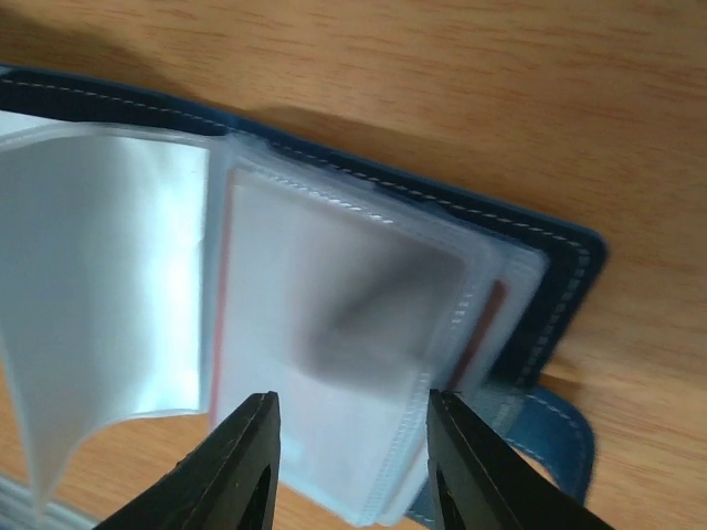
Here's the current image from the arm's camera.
Of the spot at 112,448 and the spot at 618,130, which sits deeper in the scene?
A. the spot at 618,130
B. the spot at 112,448
-> B. the spot at 112,448
Please tell me the depth of the spot at 238,375 as seen from the camera.
A. 23.5 cm
B. 12.3 cm
-> B. 12.3 cm
the depth at the spot at 458,211?
A. 5.8 cm
B. 13.6 cm
C. 8.8 cm
-> C. 8.8 cm
How far does the spot at 286,170 lie from the point of view of this shot?
A. 9.2 cm
B. 17.0 cm
-> A. 9.2 cm
Find the depth of the spot at 232,199.
A. 9.9 cm
B. 38.4 cm
C. 19.5 cm
-> A. 9.9 cm
what is distance of the spot at 653,202 to the camera
A. 7.9 cm
B. 3.7 cm
-> A. 7.9 cm
